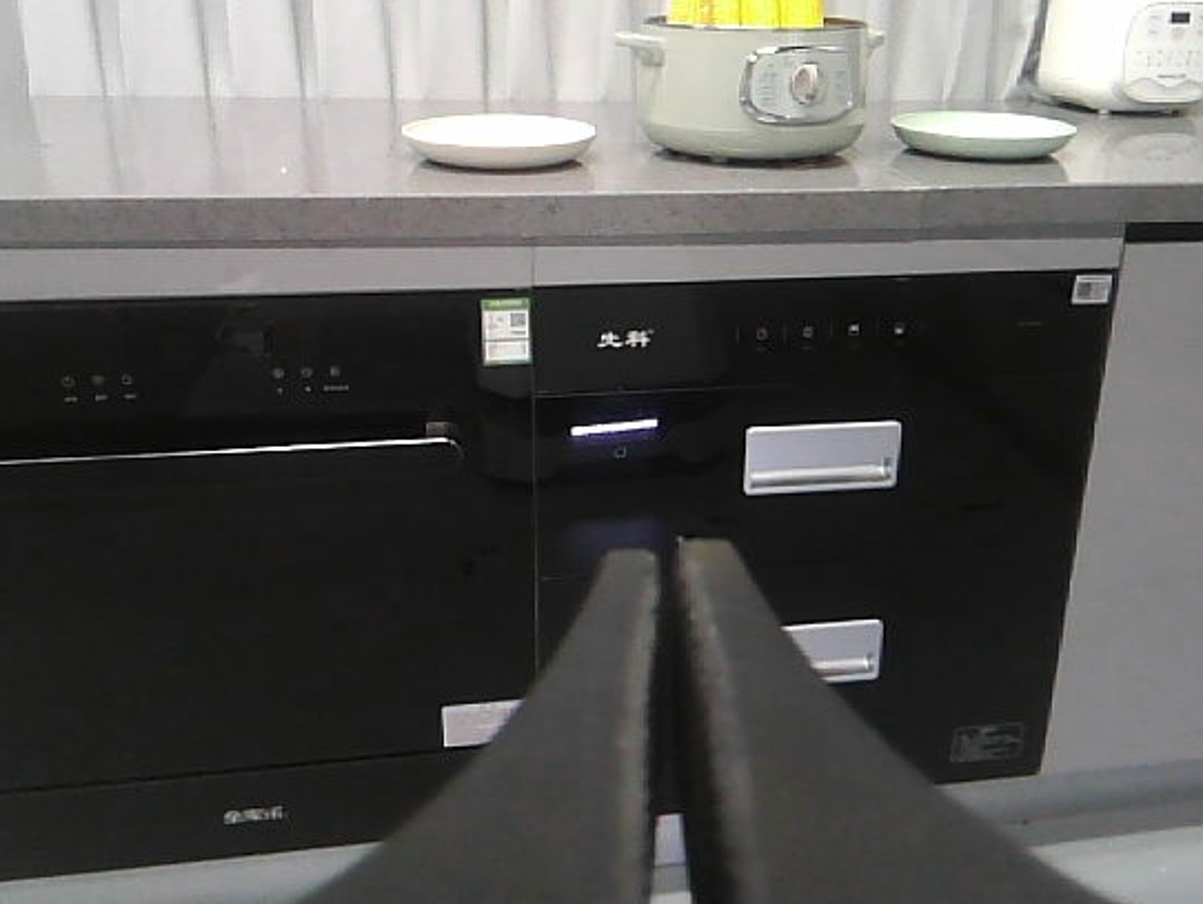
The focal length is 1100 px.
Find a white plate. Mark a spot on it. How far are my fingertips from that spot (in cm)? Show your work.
Where the fingertips would meet: at (659, 616), depth ≈ 12.0 cm
White plate: at (968, 134), depth ≈ 126.3 cm
Ahead = object depth − fingertip depth = 126.3 − 12.0 = 114.3 cm
Right of the fingertips ≈ 35.6 cm
Down from the fingertips ≈ -26.8 cm
Total distance = √(ahead² + right² + down²) = √(114.3² + 35.6² + (-26.8)²) = 122.7 cm
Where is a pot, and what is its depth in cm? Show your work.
Position in the image: (722, 89)
Edges: (637, 87), (861, 89)
Apparent size = √((861 − 637)² + (89 − 87)²) = 224 px
True size ≈ 23.2 cm
Depth = focal length × true size / apparent size = 1100 × 23.2 / 224 = 113.9 cm
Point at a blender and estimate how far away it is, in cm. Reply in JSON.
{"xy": [1133, 38], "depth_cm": 147.2}
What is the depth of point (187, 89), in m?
1.53
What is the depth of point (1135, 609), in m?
1.32
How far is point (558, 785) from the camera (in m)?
0.07
